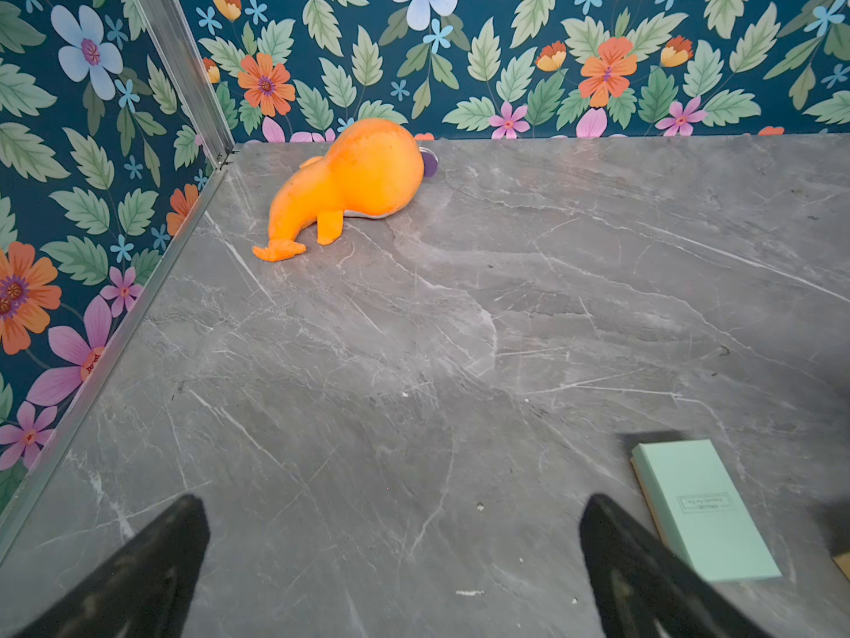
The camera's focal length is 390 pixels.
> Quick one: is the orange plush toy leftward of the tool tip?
Yes
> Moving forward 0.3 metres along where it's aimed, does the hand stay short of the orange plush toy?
Yes
